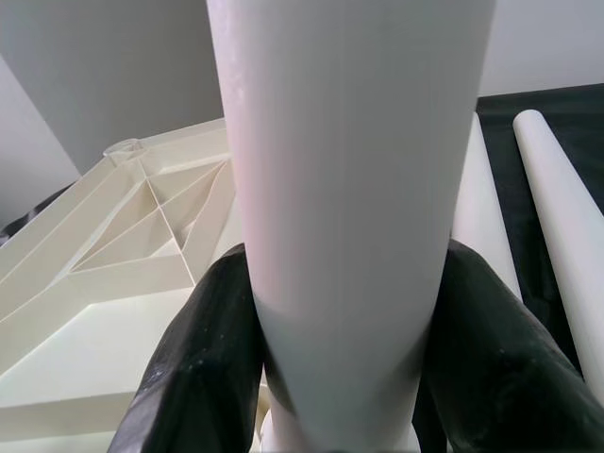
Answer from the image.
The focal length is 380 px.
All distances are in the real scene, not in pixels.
The distance separating the spot at pixel column 254, row 371 and the spot at pixel column 500, row 291 is roughly 1.7 in.
The range offset of the spot at pixel column 571, row 170 beyond the spot at pixel column 536, row 273 is 1.7 in.
Out of the spot at pixel column 20, row 367 and the spot at pixel column 410, row 313, the one further from the camera is the spot at pixel column 20, row 367.
From the lens, the spot at pixel column 254, row 371 is about 2.6 in away.
The spot at pixel column 500, row 291 appears at a camera distance of 2.5 in.
